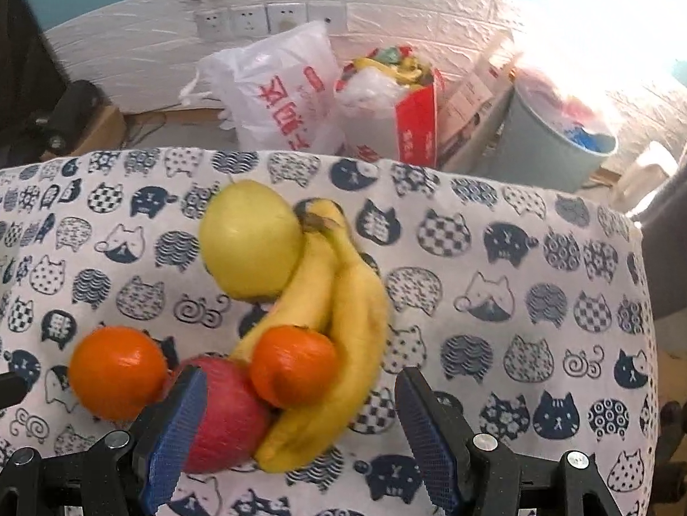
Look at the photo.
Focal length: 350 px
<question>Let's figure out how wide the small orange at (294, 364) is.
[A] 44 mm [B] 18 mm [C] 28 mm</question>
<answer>[A] 44 mm</answer>
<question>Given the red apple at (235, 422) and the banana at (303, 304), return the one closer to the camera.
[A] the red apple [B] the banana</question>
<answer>[A] the red apple</answer>
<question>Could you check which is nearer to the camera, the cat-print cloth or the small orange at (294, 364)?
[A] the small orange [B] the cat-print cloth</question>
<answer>[A] the small orange</answer>
